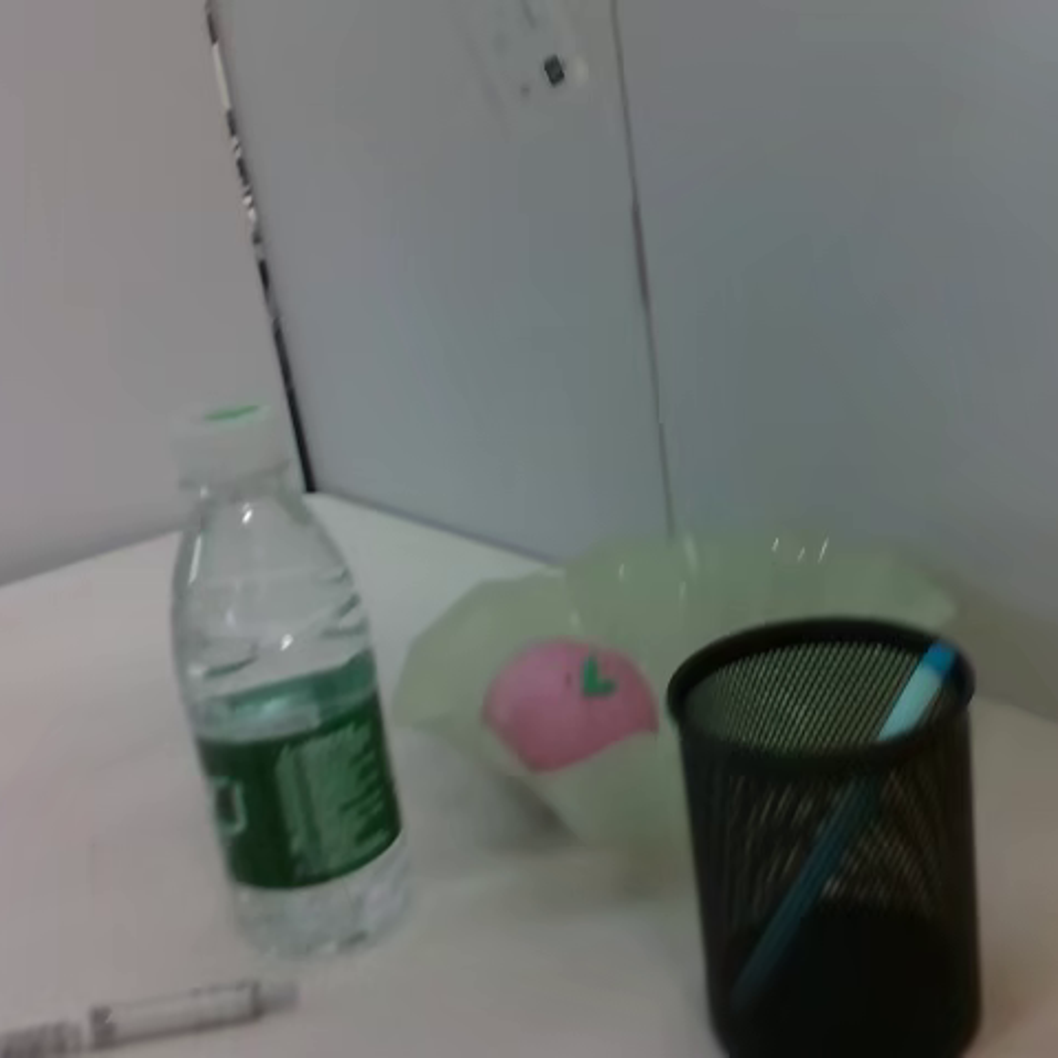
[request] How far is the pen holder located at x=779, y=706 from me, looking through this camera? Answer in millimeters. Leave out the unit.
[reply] 402
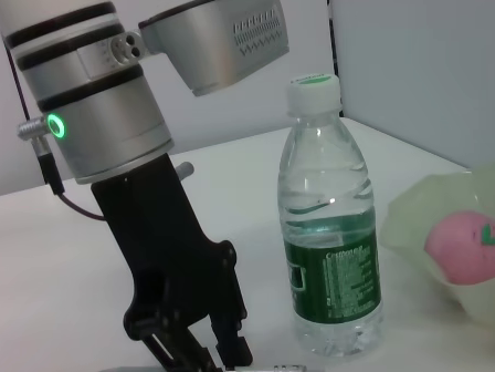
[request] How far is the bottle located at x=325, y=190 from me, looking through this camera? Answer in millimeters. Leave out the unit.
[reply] 393
